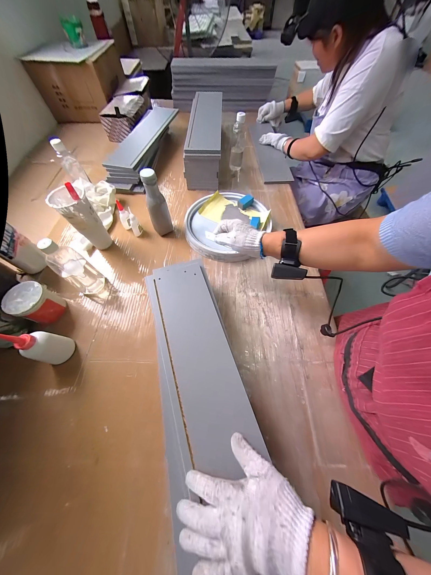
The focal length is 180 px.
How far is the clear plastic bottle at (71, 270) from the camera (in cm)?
46.7
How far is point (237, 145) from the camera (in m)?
0.74
